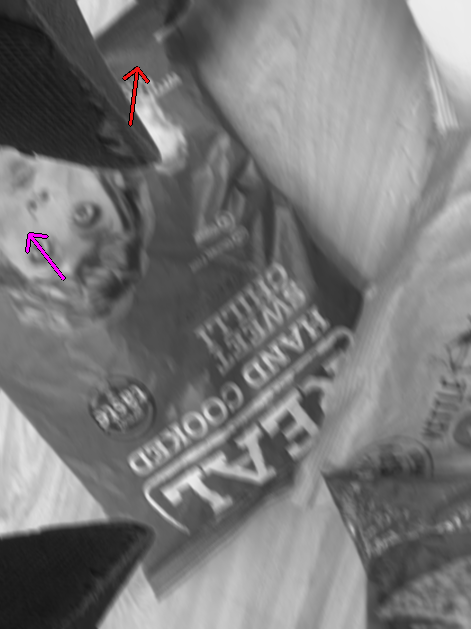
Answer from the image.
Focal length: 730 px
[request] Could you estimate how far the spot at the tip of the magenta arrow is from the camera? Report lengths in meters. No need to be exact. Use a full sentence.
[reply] The spot at the tip of the magenta arrow has a depth from the camera of 0.34 m.
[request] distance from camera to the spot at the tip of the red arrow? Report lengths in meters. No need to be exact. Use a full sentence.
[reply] The camera depth at the spot at the tip of the red arrow is 0.34 m.
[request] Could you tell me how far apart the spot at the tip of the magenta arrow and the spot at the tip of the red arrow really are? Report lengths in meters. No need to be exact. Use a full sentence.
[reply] The estimated distance from the spot at the tip of the red arrow to the spot at the tip of the magenta arrow is 0.09 m.
